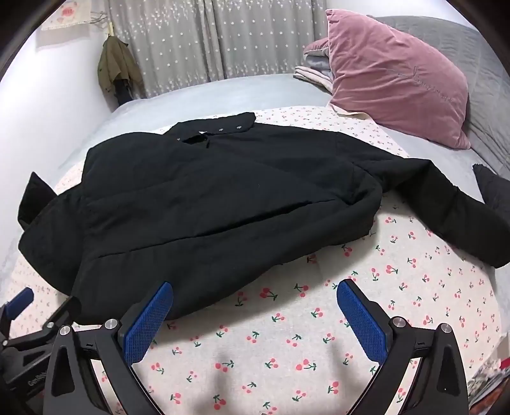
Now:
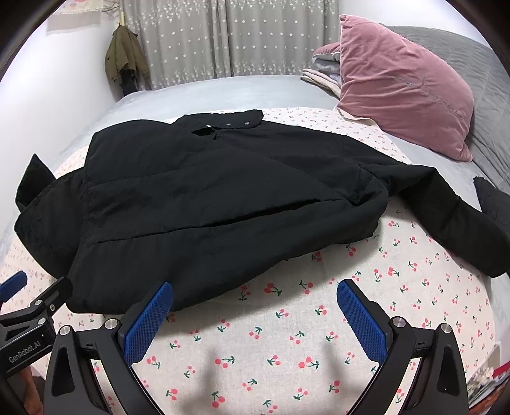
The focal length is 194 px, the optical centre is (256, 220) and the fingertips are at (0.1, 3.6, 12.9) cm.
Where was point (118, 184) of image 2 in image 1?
[115, 199]
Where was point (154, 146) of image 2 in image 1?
[147, 158]
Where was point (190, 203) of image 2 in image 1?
[185, 213]
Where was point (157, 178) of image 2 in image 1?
[152, 190]
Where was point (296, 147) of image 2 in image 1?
[289, 149]
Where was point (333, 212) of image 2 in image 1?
[326, 214]
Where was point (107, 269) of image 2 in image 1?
[109, 282]
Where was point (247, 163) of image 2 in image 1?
[239, 170]
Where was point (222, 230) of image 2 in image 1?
[216, 239]
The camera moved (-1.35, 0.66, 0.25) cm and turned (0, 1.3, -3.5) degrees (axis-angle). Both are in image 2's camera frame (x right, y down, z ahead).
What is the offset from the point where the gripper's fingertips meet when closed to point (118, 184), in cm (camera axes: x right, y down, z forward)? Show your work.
Same point in image 1: (115, 199)
Lens distortion: too large to triangulate
Estimated depth ≈ 21.1 cm
Right of the camera ≈ -18.6 cm
Down from the camera ≈ -4.9 cm
From the fingertips = (right, down, depth) - fingertips = (-18.6, -4.9, 21.1) - (0.1, 3.6, 12.9) = (-18.7, -8.5, 8.2) cm
Is that point where the fingertips would close? no
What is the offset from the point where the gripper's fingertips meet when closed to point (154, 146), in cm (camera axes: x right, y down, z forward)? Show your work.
Same point in image 1: (147, 158)
Lens distortion: too large to triangulate
Estimated depth ≈ 24.8 cm
Right of the camera ≈ -15.4 cm
Down from the camera ≈ -11.2 cm
From the fingertips = (right, down, depth) - fingertips = (-15.4, -11.2, 24.8) - (0.1, 3.6, 12.9) = (-15.5, -14.8, 11.9) cm
Is that point where the fingertips would close? no
